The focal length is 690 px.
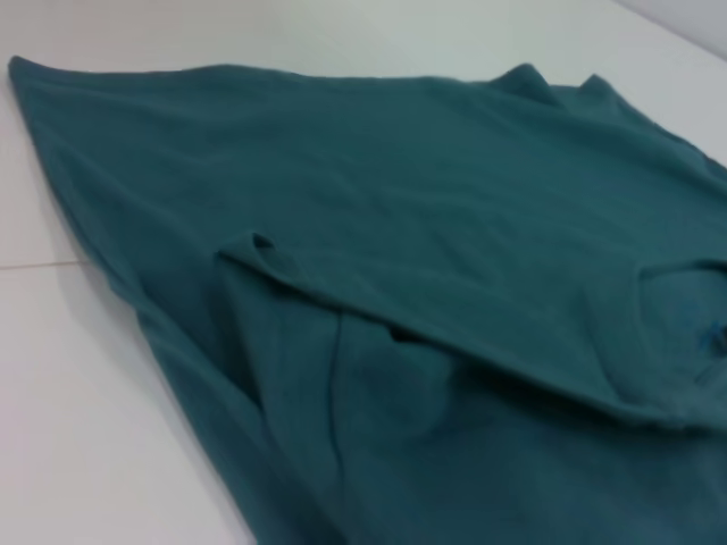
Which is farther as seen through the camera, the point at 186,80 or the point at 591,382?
the point at 186,80

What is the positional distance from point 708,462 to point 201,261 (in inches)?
9.20

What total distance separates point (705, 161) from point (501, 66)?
0.668 feet

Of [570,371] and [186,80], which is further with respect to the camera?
[186,80]

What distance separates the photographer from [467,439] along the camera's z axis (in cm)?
26.5

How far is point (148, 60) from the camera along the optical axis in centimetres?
48.6

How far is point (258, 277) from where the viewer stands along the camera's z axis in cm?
31.3

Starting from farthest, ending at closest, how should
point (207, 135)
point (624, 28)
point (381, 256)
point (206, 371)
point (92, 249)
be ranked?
1. point (624, 28)
2. point (207, 135)
3. point (381, 256)
4. point (92, 249)
5. point (206, 371)

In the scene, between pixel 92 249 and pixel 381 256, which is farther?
pixel 381 256

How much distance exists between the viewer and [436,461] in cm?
25.4

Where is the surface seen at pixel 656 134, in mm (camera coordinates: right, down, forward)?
(243, -116, 567)

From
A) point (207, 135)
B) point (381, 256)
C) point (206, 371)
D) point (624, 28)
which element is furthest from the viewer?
point (624, 28)

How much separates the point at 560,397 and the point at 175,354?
0.161 metres

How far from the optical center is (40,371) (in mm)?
252

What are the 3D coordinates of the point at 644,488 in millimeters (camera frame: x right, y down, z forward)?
(111, 81, 268)

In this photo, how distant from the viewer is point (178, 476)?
0.754 ft

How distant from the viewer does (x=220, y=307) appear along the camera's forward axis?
0.296 meters

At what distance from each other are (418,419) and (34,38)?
1.267 ft

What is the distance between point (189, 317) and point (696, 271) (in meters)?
0.290

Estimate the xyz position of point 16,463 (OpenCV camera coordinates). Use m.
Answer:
(-0.107, 0.059, 0.221)

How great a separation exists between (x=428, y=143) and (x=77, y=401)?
298 millimetres

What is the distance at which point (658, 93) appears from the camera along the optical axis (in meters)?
0.701

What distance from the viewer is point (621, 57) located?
2.552ft
